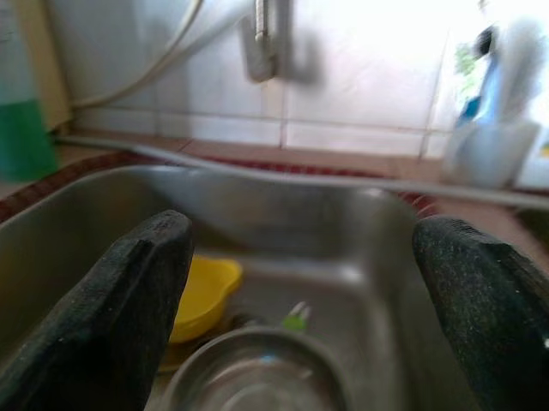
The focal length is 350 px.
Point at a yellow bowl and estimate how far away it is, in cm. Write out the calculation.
Location: (214, 278)
Opposite edges: (196, 338), (219, 259)
Size in pixels = sqrt((219 - 196)^2 + (338 - 259)^2) = 82 px
True size: about 9.7 cm
Distance from the camera = focal length * true size / size in pixels = 350 * 9.7 / 82 = 41.4 cm
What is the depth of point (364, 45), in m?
0.428
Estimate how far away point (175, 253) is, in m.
0.084
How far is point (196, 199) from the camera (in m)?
0.456
